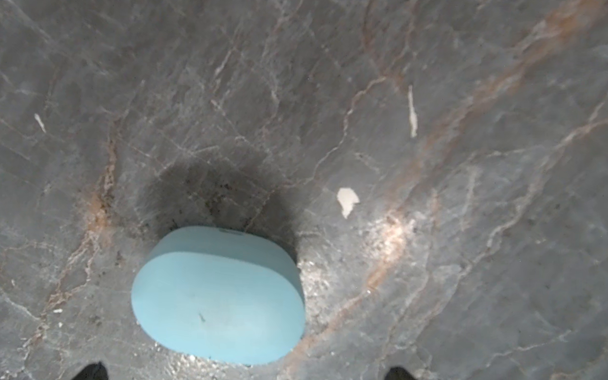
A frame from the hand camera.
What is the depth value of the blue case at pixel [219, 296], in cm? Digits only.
10.1

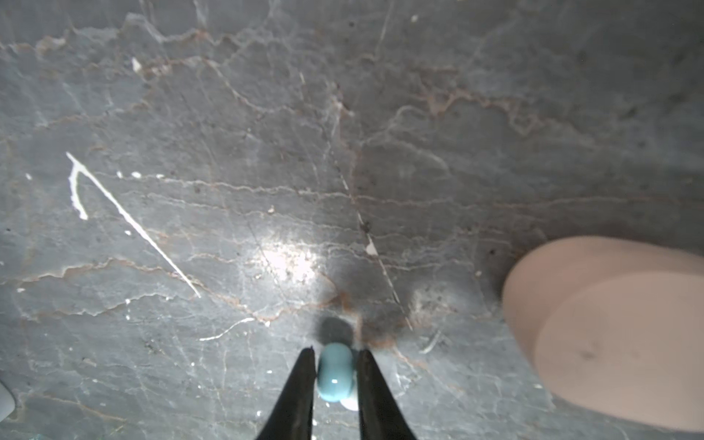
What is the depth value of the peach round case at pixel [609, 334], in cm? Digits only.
5.6

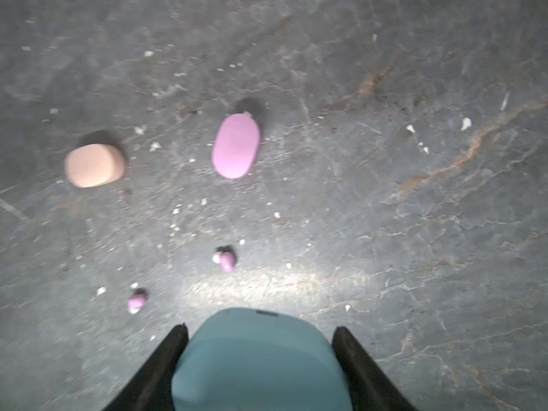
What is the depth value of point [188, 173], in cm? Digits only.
25.8

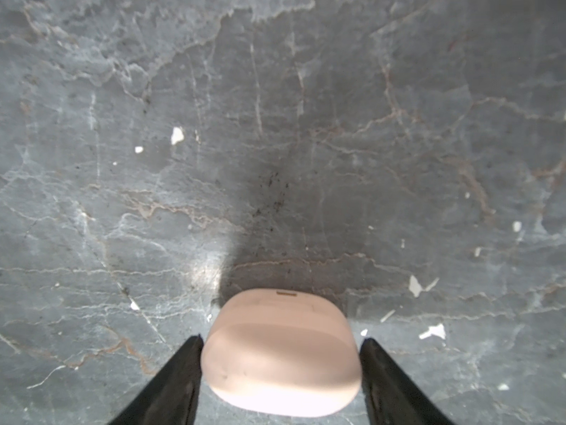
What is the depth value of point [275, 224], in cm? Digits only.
9.7

